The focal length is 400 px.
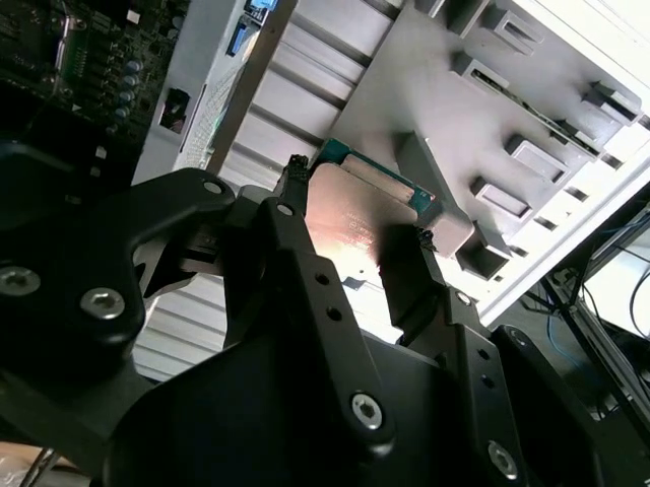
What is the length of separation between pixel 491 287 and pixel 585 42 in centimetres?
25.6

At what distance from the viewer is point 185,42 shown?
16.2cm

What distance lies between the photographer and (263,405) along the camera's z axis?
0.211ft

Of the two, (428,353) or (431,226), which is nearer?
(428,353)

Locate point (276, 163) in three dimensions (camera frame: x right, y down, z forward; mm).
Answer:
(-43, -72, 376)

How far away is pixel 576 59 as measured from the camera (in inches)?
12.33

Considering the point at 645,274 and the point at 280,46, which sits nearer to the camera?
the point at 280,46

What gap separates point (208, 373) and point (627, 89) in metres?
0.401

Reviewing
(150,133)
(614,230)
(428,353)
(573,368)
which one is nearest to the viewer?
(428,353)

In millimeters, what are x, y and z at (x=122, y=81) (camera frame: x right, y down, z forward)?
(-158, -126, 314)

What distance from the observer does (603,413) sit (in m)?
1.961

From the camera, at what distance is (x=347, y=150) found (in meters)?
0.135

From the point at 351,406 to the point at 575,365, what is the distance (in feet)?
6.896

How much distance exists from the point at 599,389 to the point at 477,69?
83.68 inches

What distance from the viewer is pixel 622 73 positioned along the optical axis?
0.321 m

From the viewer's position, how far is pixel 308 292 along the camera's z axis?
3.13 inches

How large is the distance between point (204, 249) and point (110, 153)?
0.951 ft

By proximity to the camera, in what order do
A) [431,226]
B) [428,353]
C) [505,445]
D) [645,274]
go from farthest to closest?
[645,274] → [431,226] → [428,353] → [505,445]

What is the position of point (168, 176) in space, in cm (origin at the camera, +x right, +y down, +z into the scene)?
(-3.9, -1.6, 10.1)

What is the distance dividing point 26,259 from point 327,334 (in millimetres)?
51

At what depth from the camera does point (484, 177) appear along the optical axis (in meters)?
0.372

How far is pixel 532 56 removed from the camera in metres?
0.313

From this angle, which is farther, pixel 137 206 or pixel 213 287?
pixel 213 287
